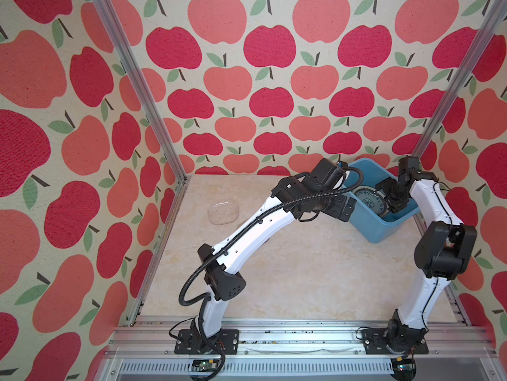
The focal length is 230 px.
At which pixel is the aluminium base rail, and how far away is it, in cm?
(334, 348), 74.6 cm
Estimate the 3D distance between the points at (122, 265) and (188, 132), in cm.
61.6
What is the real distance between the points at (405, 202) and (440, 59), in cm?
53.0
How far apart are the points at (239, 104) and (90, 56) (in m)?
0.49
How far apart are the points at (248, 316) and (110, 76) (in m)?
0.93
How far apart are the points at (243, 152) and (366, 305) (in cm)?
84.9
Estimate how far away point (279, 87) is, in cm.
93.2
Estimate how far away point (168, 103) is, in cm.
96.1
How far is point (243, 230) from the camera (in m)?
0.48
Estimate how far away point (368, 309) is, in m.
0.82
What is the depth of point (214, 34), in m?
0.79
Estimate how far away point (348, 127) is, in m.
1.06
